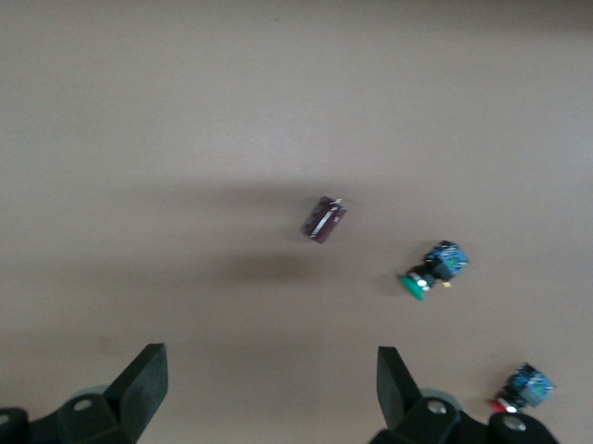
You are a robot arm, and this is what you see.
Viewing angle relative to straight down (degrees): 10
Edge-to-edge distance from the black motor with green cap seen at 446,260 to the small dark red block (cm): 11
